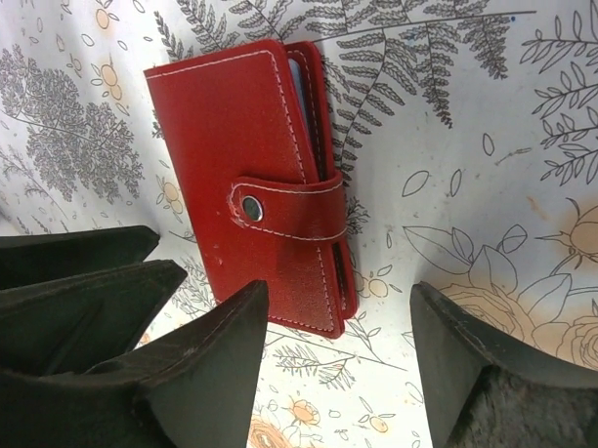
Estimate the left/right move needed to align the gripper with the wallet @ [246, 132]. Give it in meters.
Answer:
About 0.030 meters left, I think.
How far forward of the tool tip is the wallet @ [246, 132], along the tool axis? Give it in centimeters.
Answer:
About 3.3 centimeters, forward only.
